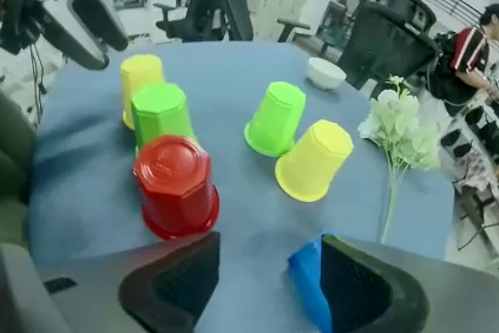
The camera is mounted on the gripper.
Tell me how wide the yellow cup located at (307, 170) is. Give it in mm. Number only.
51
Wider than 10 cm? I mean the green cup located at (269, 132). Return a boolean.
False
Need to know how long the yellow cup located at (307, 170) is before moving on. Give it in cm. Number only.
9.3
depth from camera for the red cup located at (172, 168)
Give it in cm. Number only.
10.1
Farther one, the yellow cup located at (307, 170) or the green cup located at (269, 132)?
green cup
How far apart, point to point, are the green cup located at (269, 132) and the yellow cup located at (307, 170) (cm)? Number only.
6.7
